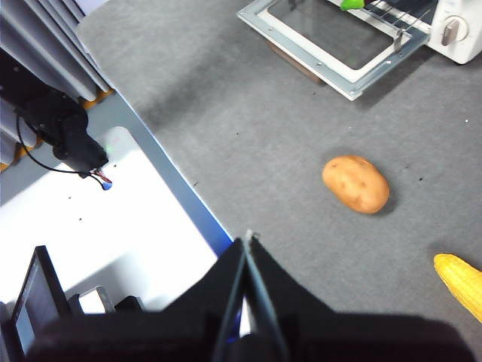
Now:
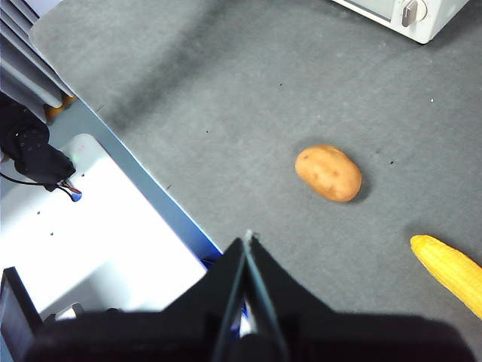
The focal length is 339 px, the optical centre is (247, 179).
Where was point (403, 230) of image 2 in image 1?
[427, 247]
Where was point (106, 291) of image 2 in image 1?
[126, 279]
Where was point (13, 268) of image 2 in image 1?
[44, 246]
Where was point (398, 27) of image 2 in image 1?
[436, 46]
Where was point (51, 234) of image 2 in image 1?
[80, 219]
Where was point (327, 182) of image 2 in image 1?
[353, 193]
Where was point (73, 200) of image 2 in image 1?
[103, 188]
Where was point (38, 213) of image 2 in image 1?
[69, 197]
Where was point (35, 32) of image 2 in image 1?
[83, 26]
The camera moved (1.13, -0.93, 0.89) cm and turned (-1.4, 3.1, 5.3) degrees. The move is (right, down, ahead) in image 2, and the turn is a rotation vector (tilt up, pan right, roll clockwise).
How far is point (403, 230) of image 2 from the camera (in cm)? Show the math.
Match in image 1: (427, 247)
Lens distortion: small
Corrected for the turn = (427, 247) rotated by (1.4, -3.1, -5.3) degrees = (408, 221)
Shift in y = 221 - 230 = -9 px, too small to triangulate
Estimated depth: about 43.2 cm
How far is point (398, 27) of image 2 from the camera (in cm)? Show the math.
Match in image 1: (436, 46)
Lens distortion: small
Corrected for the turn = (436, 46) rotated by (1.4, -3.1, -5.3) degrees = (401, 24)
Shift in x = 401 - 398 = 3 px, too small to triangulate
Estimated depth: about 50.0 cm
